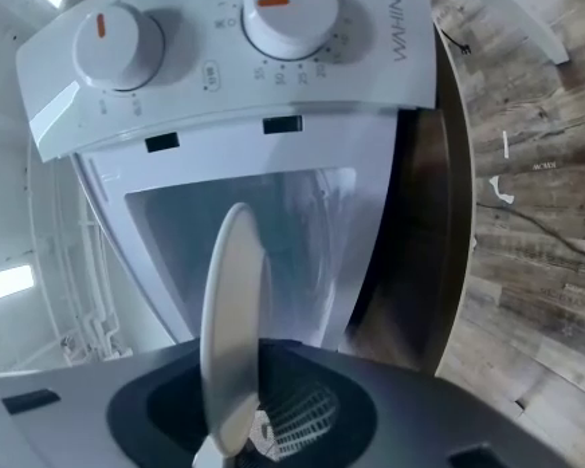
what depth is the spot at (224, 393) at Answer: about 7.5 cm
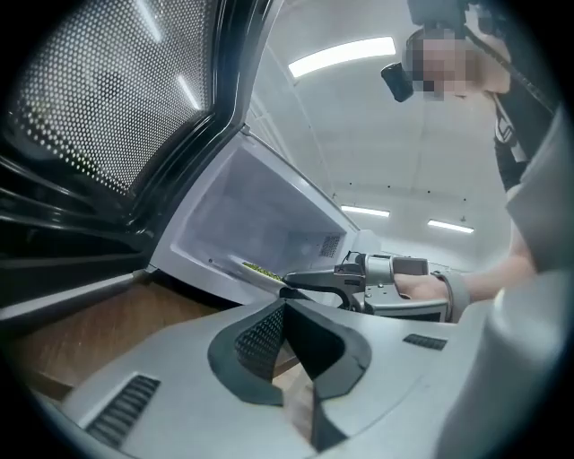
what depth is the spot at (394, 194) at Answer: about 301.5 cm
